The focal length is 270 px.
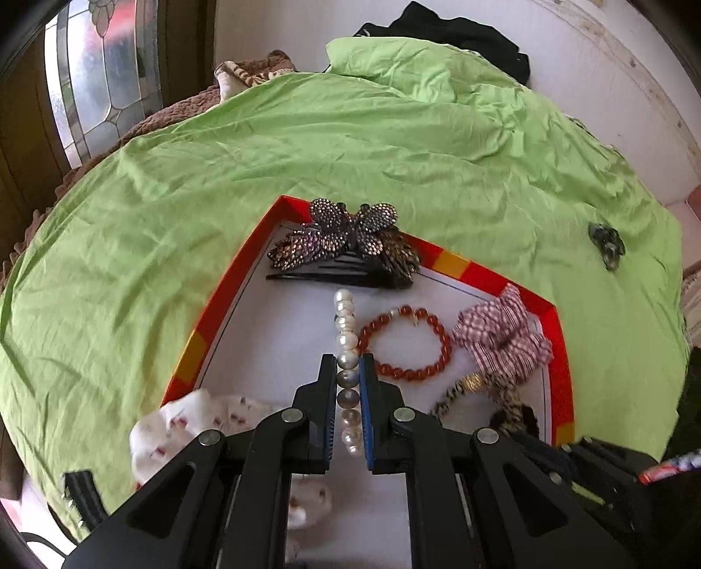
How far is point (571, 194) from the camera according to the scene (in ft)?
1.27

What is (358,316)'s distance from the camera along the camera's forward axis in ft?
0.56

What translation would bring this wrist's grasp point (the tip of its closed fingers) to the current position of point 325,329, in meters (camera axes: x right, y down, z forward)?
(-0.014, -0.012, 0.032)

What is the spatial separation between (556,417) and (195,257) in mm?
308

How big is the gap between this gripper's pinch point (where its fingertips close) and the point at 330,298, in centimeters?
5.6

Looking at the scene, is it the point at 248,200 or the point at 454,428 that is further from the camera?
the point at 248,200

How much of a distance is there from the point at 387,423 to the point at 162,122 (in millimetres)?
498

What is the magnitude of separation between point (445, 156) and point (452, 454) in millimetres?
385

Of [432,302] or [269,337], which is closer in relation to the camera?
[269,337]

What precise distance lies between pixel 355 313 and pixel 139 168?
0.26 meters

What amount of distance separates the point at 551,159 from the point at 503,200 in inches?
8.25

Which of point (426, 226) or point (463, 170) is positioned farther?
point (463, 170)

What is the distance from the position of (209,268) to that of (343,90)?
0.37 metres

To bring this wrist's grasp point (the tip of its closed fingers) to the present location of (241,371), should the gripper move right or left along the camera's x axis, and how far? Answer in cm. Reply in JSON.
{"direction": "left", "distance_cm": 6.0}

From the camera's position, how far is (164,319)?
0.441 feet

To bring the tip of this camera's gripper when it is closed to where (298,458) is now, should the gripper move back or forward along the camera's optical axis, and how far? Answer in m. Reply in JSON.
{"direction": "back", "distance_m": 0.065}

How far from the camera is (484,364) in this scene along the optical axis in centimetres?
15.4

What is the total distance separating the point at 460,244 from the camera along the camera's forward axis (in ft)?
0.81

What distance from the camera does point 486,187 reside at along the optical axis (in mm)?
337

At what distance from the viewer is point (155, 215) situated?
0.17 meters

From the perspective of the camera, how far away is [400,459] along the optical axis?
65 mm

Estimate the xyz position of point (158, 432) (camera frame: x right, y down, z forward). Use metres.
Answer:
(-0.072, 0.053, 0.073)

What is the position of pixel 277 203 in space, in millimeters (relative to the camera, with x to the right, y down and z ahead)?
(-49, -62, 176)

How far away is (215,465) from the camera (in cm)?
5.5

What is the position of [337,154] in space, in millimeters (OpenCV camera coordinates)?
(-14, -160, 284)

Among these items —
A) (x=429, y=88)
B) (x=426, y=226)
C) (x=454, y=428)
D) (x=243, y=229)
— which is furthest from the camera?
(x=429, y=88)

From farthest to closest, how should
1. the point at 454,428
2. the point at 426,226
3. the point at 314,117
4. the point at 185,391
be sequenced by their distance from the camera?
the point at 314,117, the point at 426,226, the point at 454,428, the point at 185,391
